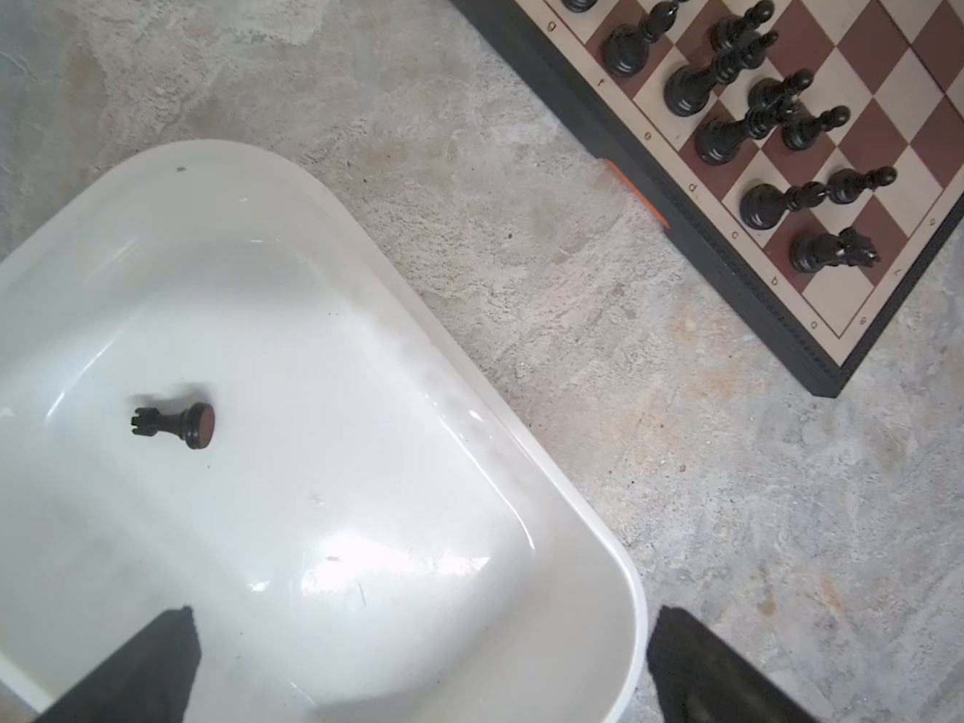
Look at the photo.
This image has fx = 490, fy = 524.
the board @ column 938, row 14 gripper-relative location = 10.3 in to the right, 4.8 in up and 8.9 in forward.
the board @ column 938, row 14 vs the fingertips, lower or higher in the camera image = Higher.
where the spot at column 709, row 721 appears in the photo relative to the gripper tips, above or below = Below.
